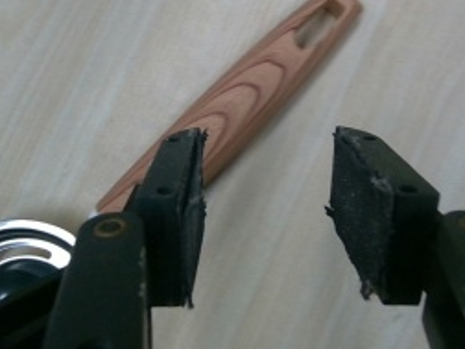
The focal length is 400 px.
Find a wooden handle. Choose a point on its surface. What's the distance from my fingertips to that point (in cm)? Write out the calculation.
Where the fingertips would meet: pixel (270, 158), depth ≈ 11.4 cm
Wooden handle: pixel (237, 106), depth ≈ 15.0 cm
Forward = object depth − fingertip depth = 15.0 − 11.4 = 3.6 cm
Right of the fingertips ≈ -0.9 cm
Down from the fingertips ≈ -1.7 cm
Total distance = √(forward² + right² + down²) = √(3.6² + (-0.9)² + (-1.7)²) = 4.1 cm
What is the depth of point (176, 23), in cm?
16.0
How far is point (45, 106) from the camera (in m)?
0.161
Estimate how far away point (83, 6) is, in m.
0.162
